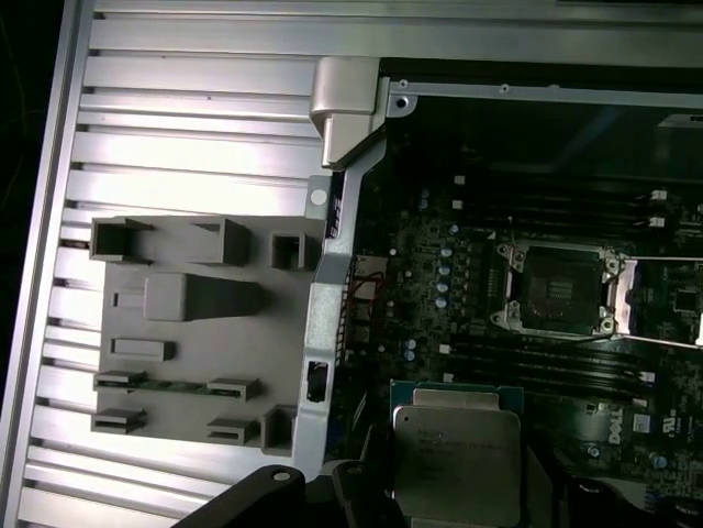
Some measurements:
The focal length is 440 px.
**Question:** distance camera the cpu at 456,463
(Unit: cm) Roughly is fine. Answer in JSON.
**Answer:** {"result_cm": 13}

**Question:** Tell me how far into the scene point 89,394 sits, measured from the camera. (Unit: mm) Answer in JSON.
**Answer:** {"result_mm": 415}

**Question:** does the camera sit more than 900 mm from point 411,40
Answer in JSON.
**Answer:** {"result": false}

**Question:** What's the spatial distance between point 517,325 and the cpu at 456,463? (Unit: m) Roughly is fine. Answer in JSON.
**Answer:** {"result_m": 0.23}

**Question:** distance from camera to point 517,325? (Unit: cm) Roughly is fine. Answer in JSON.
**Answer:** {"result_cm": 34}

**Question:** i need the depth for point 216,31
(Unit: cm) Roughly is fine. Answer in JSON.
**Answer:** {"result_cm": 42}

